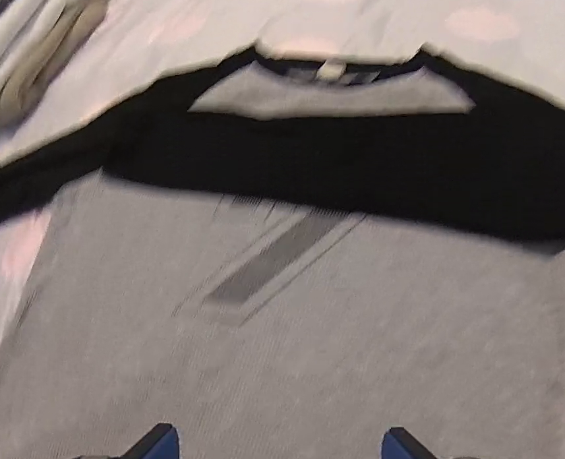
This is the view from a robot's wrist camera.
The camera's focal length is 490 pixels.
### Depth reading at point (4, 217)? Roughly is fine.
40 centimeters.

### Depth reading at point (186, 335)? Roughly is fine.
28 centimeters.

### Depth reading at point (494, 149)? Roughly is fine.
31 centimeters.

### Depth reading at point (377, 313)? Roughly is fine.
26 centimeters.

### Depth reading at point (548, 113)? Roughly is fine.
32 centimeters.

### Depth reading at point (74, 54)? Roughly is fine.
57 centimeters.

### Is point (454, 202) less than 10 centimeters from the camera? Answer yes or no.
No.

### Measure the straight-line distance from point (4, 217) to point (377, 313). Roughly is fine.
34 centimeters.

